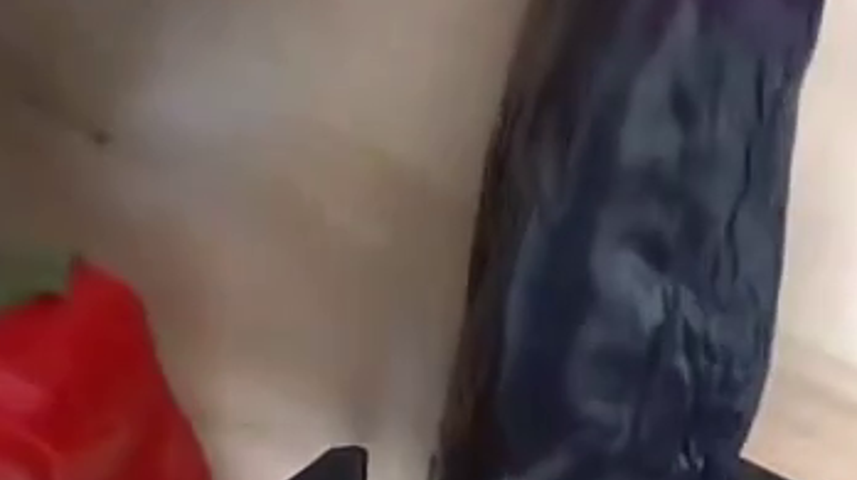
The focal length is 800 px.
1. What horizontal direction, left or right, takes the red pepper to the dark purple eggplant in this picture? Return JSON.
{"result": "right"}
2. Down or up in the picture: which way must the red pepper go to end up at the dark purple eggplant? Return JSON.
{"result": "up"}
